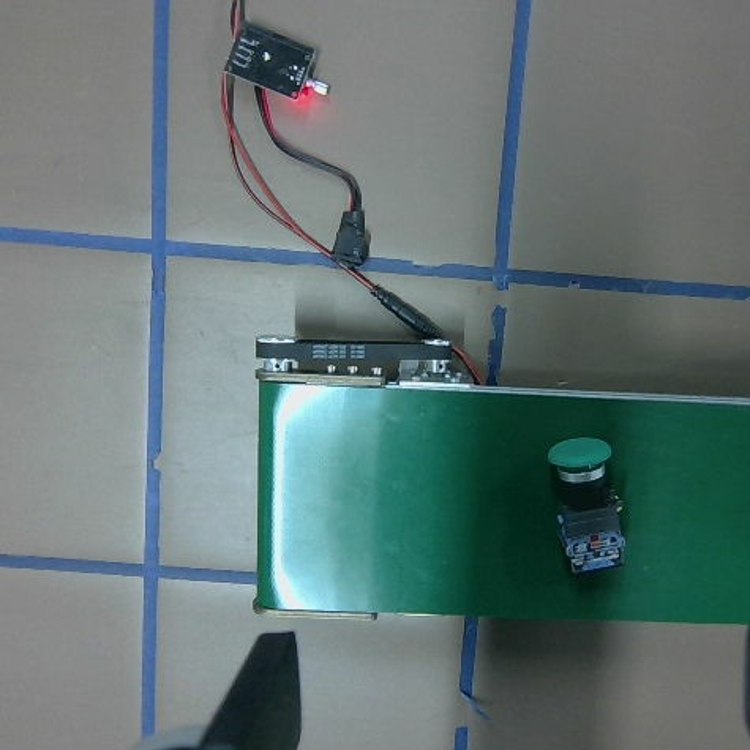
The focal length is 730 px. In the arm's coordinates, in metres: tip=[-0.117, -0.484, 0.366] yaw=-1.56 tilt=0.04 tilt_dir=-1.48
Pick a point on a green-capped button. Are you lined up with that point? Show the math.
Green-capped button: at (583, 453)
Going straight down, the gripper lands at: (466, 421)
Error right in the image ≈ 0.073 m
Error up in the image ≈ -0.023 m
Image right, in the arm's axes = (cos(yaw), sin(yaw)) = (cos(-1.56), sin(-1.56)) = (0.011, -1.000)
Image up, in the arm's axes = (-sin(yaw), cos(yaw)) = (1.000, 0.011)
Move = error right × image right + error up × image up = 0.073 × (0.011, -1.000) + (-0.023) × (1.000, 0.011) = (-0.022, -0.073) m
Goal = tip + move = (-0.117, -0.484) + (-0.022, -0.073) = (-0.139, -0.557) m
Length of the move = √((-0.022)² + (-0.073)²) = 0.076 m
Lined up (within 0.02 m)? 0.076 ≥ 0.02, so no
